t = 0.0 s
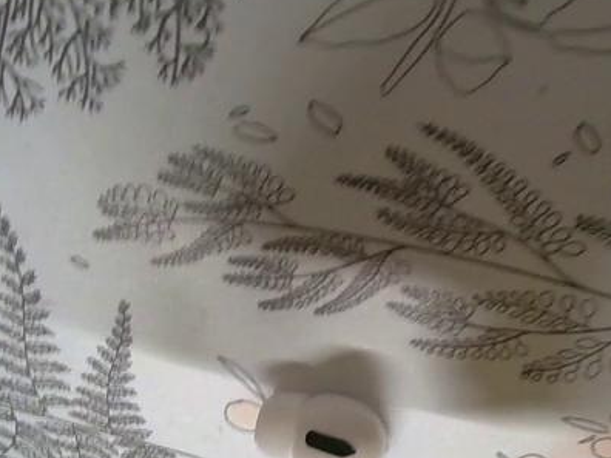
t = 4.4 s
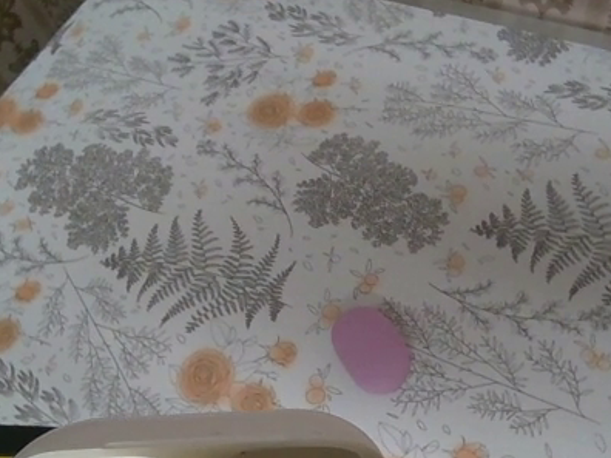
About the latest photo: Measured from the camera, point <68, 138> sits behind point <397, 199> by 4 inches.
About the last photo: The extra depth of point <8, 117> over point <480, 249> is 7 inches.
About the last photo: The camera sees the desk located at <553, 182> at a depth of 18 inches.
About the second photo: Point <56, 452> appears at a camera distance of 3 inches.
